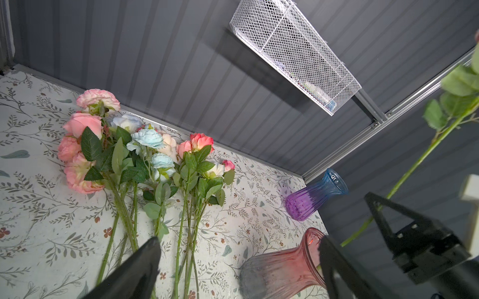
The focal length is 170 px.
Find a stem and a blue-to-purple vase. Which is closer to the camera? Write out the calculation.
Stem: at (115, 222), depth: about 33.0 cm
Blue-to-purple vase: at (301, 202), depth: about 64.7 cm
Depths: 33.0 < 64.7
Closer to the camera: stem
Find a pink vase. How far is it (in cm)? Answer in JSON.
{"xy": [275, 275], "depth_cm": 33.8}
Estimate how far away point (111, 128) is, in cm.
40.2
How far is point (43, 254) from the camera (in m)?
0.256
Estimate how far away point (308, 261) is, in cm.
28.2
